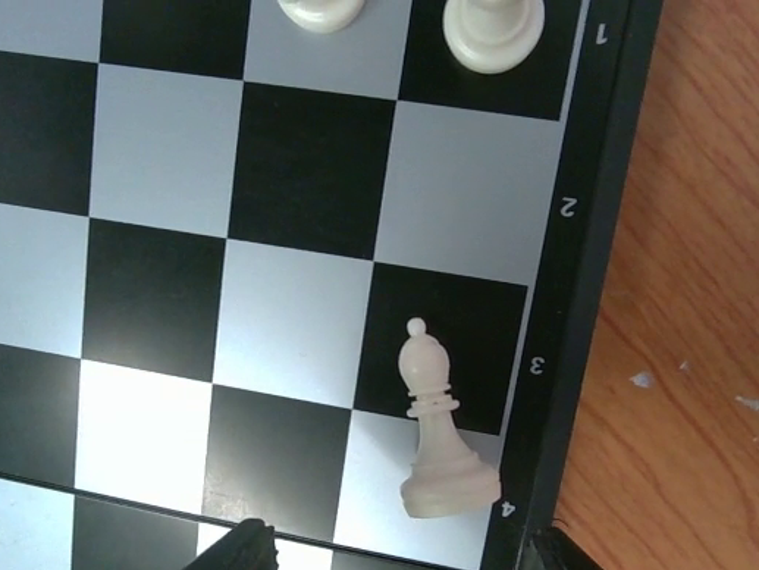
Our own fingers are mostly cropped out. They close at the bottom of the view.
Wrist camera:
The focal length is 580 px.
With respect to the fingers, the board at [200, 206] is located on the left.
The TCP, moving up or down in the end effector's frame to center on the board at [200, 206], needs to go 2 inches up.
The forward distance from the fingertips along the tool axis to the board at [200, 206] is 2 inches.
